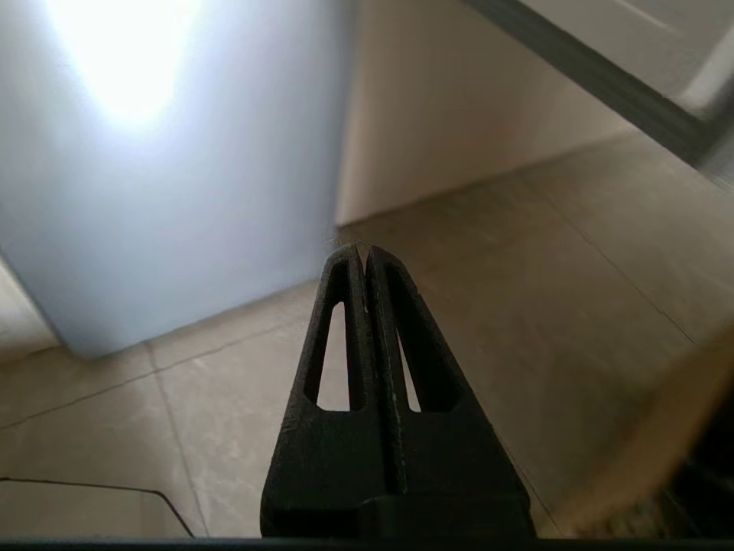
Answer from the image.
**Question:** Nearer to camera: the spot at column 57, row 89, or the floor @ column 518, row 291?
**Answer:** spot at column 57, row 89

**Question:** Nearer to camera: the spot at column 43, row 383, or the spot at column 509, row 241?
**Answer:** spot at column 43, row 383

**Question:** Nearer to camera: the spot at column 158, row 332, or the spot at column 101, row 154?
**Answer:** spot at column 101, row 154

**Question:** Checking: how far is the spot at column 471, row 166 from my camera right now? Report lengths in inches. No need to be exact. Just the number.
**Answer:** 54

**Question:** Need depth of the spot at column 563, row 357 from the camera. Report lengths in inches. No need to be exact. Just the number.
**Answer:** 49

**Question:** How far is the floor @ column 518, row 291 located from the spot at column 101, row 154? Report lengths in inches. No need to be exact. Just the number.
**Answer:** 41

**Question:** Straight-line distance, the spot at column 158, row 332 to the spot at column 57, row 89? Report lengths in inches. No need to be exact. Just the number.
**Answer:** 24

